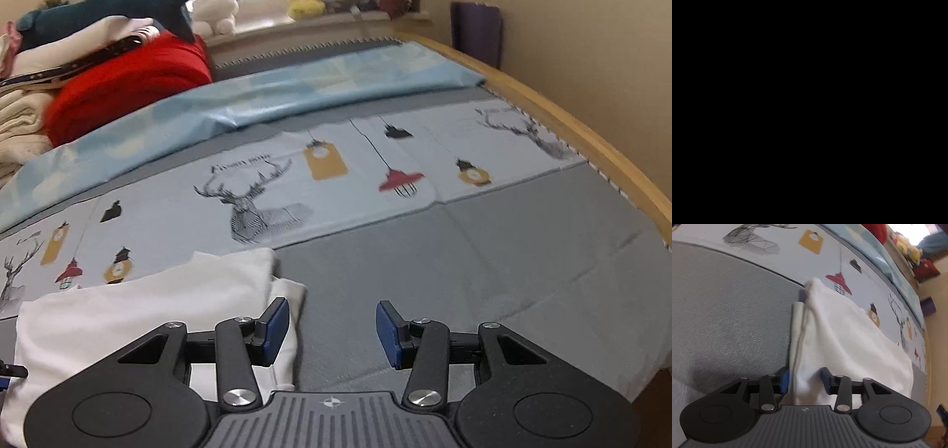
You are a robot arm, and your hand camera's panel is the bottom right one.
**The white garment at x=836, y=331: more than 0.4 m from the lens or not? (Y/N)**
N.

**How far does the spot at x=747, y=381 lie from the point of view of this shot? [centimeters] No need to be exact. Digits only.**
9

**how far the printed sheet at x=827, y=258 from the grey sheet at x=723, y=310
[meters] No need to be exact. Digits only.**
0.26

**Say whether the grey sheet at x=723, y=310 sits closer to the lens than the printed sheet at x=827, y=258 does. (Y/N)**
Y.

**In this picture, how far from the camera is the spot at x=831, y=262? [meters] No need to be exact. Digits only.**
0.27

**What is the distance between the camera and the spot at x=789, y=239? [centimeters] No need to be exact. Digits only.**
22

